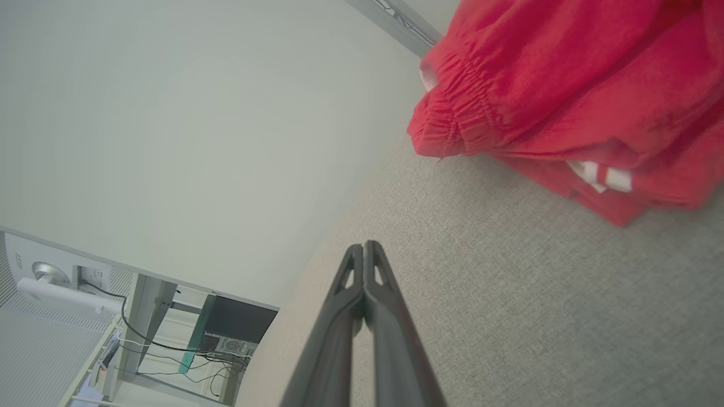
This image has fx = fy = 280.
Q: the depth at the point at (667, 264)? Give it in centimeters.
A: 10.0 cm
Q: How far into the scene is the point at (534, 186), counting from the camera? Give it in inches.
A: 6.3 in
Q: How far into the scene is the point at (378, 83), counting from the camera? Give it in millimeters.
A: 655 mm
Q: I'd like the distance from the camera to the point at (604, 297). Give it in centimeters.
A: 11.4 cm
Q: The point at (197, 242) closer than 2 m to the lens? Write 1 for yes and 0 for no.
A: 1
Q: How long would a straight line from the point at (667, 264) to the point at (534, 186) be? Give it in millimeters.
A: 71 mm
